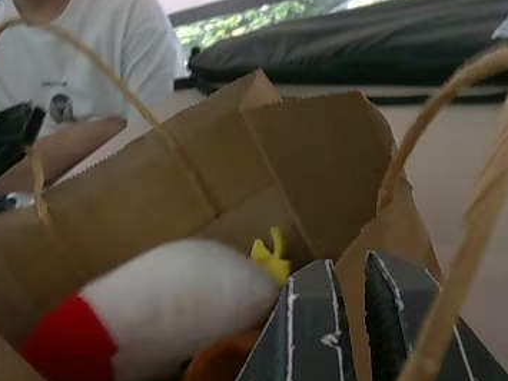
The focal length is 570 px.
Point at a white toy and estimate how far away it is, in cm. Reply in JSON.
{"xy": [153, 308], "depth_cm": 28.2}
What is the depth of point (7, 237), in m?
0.292
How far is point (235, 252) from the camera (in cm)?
32.0
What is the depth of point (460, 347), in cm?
6.7
